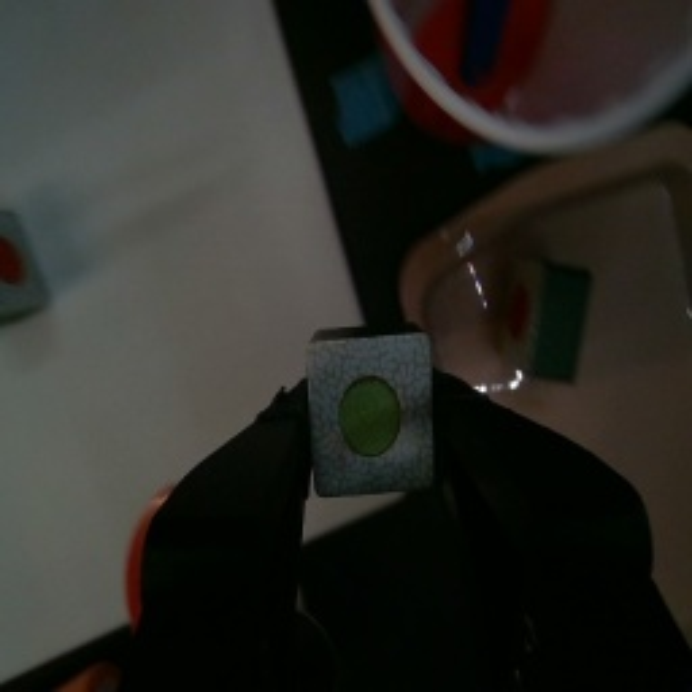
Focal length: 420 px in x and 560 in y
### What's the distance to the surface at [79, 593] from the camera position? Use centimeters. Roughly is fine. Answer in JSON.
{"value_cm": 23}

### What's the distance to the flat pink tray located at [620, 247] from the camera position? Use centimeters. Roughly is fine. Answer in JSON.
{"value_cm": 20}

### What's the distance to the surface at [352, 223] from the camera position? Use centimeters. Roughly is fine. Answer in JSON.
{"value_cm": 21}

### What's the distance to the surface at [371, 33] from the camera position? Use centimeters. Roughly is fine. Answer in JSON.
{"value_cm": 19}

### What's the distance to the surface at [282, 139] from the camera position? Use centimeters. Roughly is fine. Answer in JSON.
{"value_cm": 20}

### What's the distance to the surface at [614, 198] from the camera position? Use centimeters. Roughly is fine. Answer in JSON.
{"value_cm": 20}

